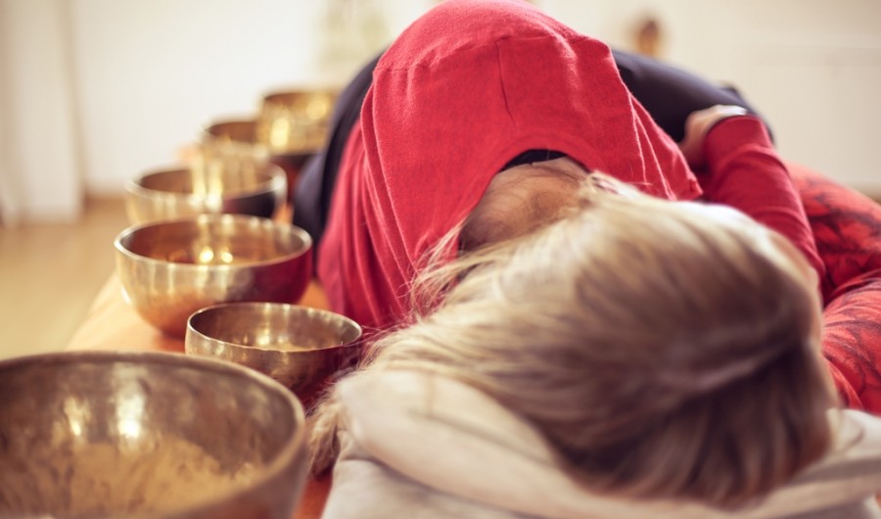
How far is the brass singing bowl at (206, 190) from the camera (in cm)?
218.2
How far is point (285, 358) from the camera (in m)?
1.782
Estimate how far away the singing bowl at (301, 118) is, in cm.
247.8
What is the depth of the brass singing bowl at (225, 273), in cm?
186.3
